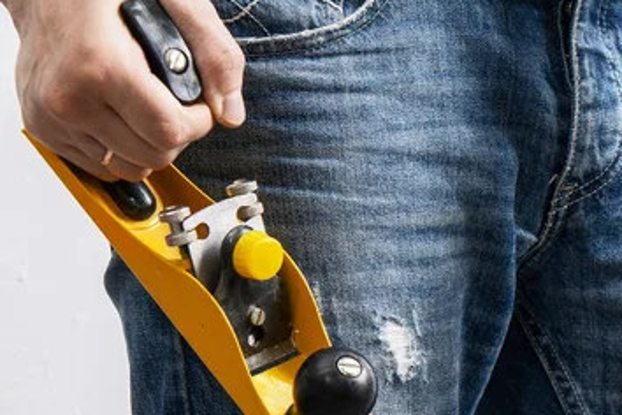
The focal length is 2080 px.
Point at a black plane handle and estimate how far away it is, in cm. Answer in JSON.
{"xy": [164, 69], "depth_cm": 106.3}
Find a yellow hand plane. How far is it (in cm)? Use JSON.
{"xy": [232, 291], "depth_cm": 111.1}
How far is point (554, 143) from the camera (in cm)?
119.4
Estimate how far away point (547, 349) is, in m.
1.263
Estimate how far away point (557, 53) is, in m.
1.190
